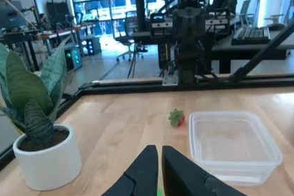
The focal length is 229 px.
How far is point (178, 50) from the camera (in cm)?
69.6
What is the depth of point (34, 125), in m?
0.349
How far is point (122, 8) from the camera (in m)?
4.968
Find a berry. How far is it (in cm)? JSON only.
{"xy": [176, 117], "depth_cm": 53.1}
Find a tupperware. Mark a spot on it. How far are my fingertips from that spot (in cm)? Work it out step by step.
Where the fingertips would meet: pixel (161, 157), depth: about 11.0 cm
Tupperware: pixel (233, 144), depth: about 43.7 cm
Forward = object depth - fingertip depth = 43.7 - 11.0 = 32.7 cm
Right of the fingertips: about 17.0 cm
Down from the fingertips: about 3.1 cm
Straight-line distance = sqrt(forward^2 + right^2 + down^2) = sqrt(32.7^2 + 17.0^2 + 3.1^2) = 37.0 cm
